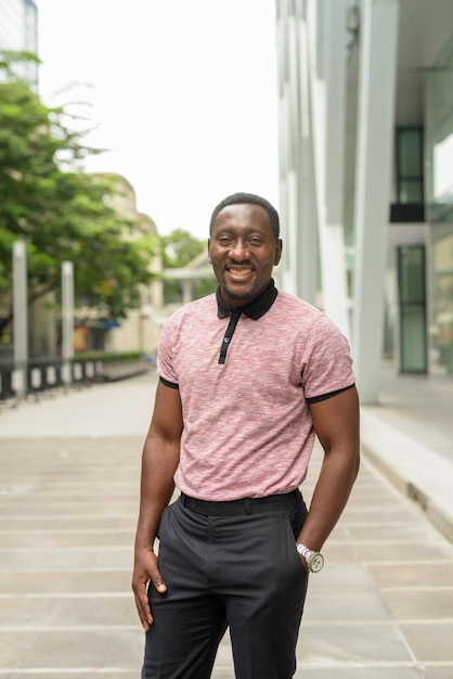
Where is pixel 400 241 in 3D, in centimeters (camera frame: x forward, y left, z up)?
(2747, -554, 312)

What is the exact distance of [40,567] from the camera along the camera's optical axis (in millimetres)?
5355

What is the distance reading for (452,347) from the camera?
2223 centimetres

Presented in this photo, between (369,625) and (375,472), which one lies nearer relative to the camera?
(369,625)

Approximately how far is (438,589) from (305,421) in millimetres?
3067

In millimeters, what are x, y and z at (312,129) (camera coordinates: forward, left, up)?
(25375, -2534, 6168)

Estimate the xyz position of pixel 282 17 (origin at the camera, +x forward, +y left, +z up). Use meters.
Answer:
(40.75, -2.64, 15.18)

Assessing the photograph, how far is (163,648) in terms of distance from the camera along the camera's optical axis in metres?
2.14

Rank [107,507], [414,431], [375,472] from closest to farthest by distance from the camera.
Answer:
1. [107,507]
2. [375,472]
3. [414,431]

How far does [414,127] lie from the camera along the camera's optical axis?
94.0 ft

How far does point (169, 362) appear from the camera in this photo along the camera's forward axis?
2307mm

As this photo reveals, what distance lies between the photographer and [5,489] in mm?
8172

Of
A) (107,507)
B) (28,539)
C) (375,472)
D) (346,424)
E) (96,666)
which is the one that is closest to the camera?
(346,424)

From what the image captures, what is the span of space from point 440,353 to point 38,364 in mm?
10760

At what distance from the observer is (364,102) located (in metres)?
14.6

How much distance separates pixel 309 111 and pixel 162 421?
79.6 ft

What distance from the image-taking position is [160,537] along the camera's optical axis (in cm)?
226

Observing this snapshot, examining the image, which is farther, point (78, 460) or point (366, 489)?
point (78, 460)

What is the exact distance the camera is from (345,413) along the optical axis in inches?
84.3

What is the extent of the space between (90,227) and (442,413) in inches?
528

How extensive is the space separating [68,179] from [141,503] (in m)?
23.6

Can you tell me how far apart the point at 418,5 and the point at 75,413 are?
11407 mm

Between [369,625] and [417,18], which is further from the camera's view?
[417,18]
